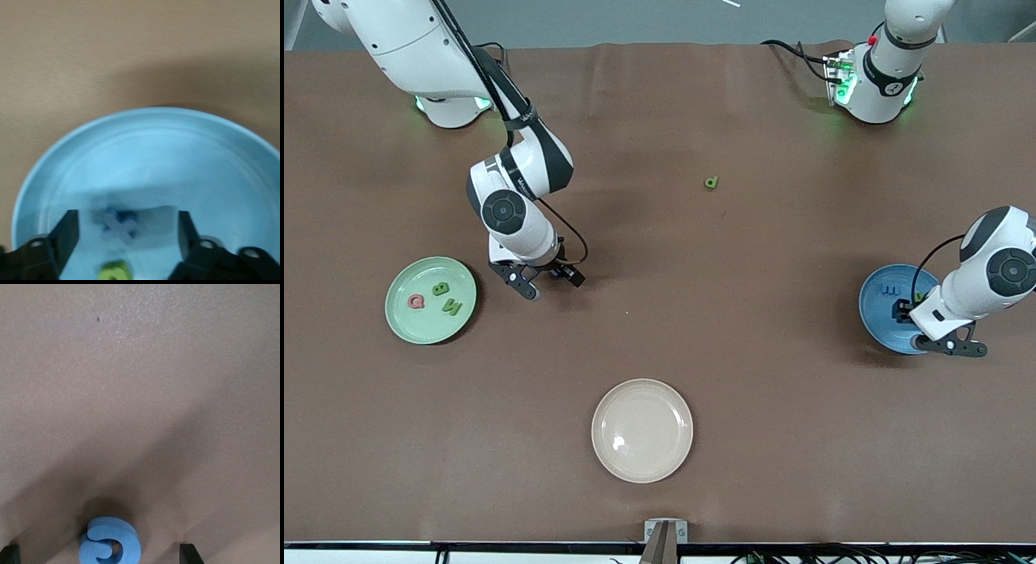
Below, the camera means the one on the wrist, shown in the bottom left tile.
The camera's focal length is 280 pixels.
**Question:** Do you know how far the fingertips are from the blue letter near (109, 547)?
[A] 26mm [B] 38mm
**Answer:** [A] 26mm

